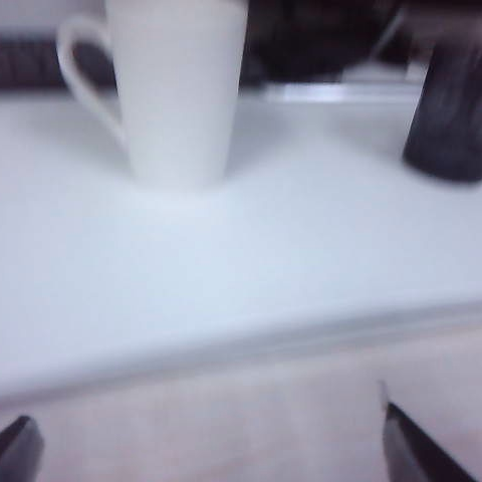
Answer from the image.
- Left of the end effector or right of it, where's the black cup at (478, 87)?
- right
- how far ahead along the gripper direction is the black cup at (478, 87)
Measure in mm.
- approx. 275 millimeters
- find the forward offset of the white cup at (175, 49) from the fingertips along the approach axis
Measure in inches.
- approx. 8.2 inches
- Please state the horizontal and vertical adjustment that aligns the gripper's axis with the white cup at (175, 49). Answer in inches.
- left 1.4 inches; up 2.0 inches
